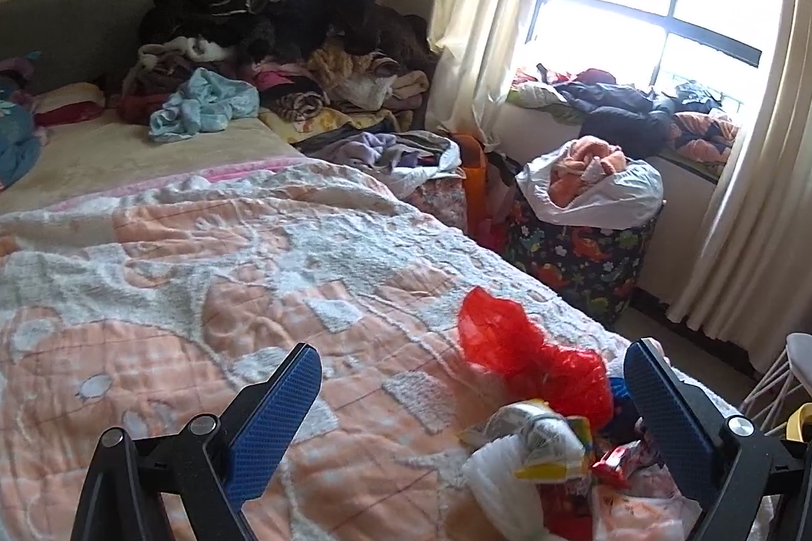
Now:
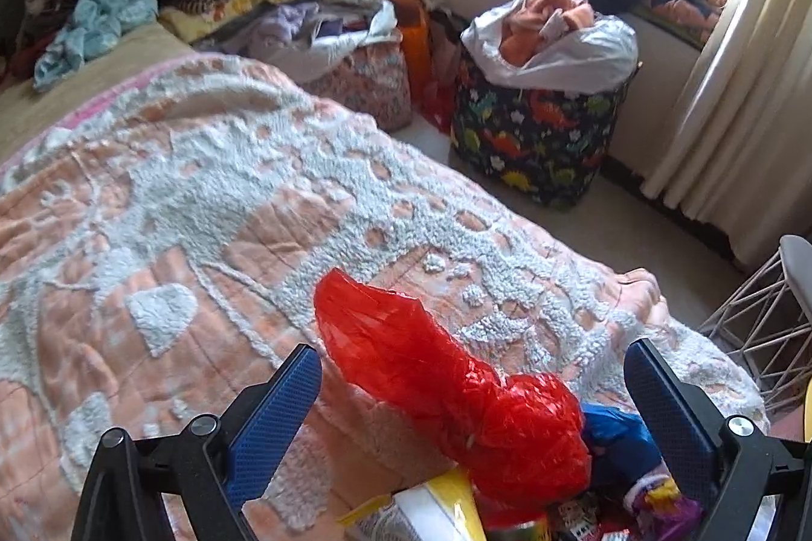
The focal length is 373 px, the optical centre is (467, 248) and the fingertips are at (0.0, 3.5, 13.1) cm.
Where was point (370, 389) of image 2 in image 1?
[482, 362]
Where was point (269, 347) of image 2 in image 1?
[419, 338]
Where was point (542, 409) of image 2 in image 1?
[583, 356]
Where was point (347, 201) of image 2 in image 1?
[459, 275]
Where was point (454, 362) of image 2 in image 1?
[537, 335]
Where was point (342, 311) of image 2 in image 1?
[480, 309]
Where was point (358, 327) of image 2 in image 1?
[486, 320]
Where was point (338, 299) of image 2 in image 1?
[478, 302]
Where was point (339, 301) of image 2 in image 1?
[479, 303]
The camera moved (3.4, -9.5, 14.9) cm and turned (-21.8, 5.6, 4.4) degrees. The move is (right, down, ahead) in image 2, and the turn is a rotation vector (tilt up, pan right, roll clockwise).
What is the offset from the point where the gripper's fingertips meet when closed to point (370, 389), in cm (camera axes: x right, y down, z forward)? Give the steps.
Same point in image 1: (482, 362)
Lens distortion: small
Without the rotation = (482, 362) rotated by (21.8, -5.6, -4.4) degrees = (448, 217)
Shift in y = 217 − 389 = -172 px
Pixels from centre = 217 − 248 = -31 px
Depth = (focal length × move down − pixels from centre × move ahead) / shift = (373 × (-9.5) − (-31) × 14.9) / (-172) = (-3543.5 − (-461.9)) / (-172) = -3081.6 / (-172) = 17.9 cm
Right of the camera ≈ -5.1 cm
Down from the camera ≈ 7.3 cm
Offset = (right, down, depth) − fingertips = (-5.1, 7.3, 17.9) − (0.0, 3.5, 13.1) = (-5.1, 3.8, 4.8) cm
Between the fingers? no
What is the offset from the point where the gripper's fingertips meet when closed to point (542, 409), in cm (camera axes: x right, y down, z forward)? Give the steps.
Same point in image 1: (583, 356)
Lens distortion: small
Without the rotation = (583, 356) rotated by (21.8, -5.6, -4.4) degrees = (543, 203)
Shift in y = 203 − 409 = -206 px
Pixels from centre = 203 − 248 = -45 px
Depth = (focal length × move down − pixels from centre × move ahead) / shift = (373 × (-9.5) − (-45) × 14.9) / (-206) = (-3543.5 − (-670.5)) / (-206) = -2873 / (-206) = 13.9 cm
Right of the camera ≈ 3.1 cm
Down from the camera ≈ 6.5 cm
Offset = (right, down, depth) − fingertips = (3.1, 6.5, 13.9) − (0.0, 3.5, 13.1) = (3.1, 3.0, 0.8) cm
Between the fingers? no
